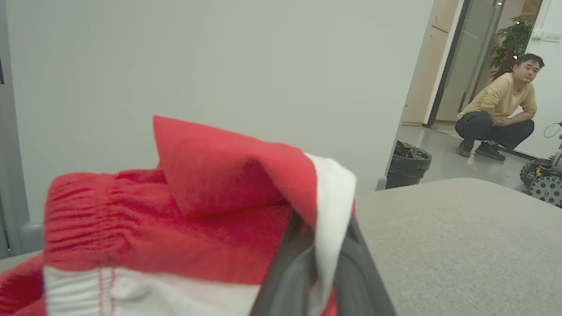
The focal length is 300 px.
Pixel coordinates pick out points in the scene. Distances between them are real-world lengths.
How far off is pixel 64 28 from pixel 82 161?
0.213 meters

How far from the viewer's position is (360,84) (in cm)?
85.2

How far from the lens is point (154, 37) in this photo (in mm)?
548

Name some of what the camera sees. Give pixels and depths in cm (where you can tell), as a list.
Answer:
- seat (502, 270): 34.3 cm
- person (499, 103): 250.6 cm
- clothing (164, 246)

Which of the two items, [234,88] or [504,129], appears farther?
[504,129]

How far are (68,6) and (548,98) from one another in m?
3.917

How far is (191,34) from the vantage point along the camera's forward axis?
57.9 cm

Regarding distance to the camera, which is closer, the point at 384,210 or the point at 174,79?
the point at 384,210

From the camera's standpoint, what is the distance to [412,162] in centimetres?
112.1

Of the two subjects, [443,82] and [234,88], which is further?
[443,82]

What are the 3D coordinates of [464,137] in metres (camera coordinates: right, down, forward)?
(1.779, -0.206, 2.779)

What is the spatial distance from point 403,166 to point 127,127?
935 millimetres

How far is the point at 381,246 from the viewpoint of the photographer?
1.171 feet

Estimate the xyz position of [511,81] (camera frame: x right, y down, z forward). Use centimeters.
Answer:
(196.7, -66.4, 239.8)

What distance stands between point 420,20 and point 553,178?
179.6cm

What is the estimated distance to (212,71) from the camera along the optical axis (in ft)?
2.036

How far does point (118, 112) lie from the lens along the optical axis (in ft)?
1.826

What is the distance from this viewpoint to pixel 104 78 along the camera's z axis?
0.530 meters
